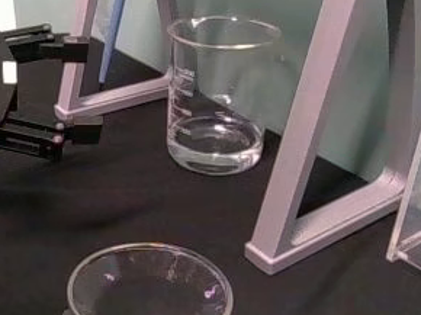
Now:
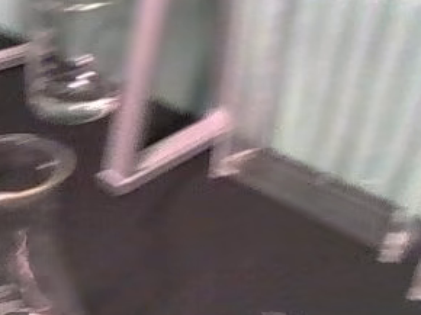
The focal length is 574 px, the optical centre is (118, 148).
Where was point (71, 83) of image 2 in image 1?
[212, 128]
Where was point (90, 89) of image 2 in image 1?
[233, 137]
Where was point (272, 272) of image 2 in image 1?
out of view
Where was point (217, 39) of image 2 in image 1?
[398, 92]
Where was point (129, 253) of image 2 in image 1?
out of view
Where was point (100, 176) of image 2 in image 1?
[244, 248]
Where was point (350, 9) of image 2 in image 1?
out of view
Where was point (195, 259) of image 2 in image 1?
out of view
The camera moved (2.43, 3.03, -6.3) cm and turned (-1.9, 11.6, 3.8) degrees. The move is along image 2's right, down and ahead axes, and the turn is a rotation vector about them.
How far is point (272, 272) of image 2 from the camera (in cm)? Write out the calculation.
In image 1: out of view, so can't triangulate
Estimated depth ≈ 38.3 cm
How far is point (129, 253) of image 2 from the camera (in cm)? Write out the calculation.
In image 1: out of view, so can't triangulate
Estimated depth ≈ 39.4 cm
